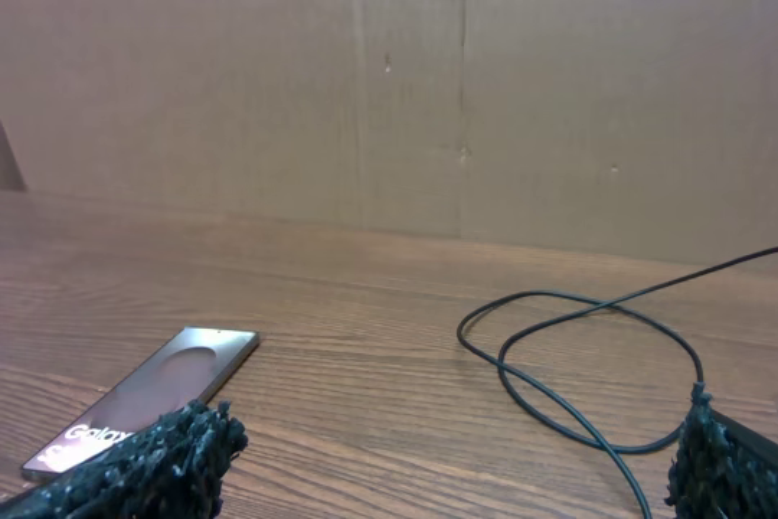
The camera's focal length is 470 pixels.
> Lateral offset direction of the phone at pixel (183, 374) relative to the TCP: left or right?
left
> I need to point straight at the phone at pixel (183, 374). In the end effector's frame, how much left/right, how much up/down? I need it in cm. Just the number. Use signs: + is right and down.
(-22.5, 17.3)
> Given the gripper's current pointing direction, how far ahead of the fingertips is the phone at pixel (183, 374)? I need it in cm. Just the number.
23.1
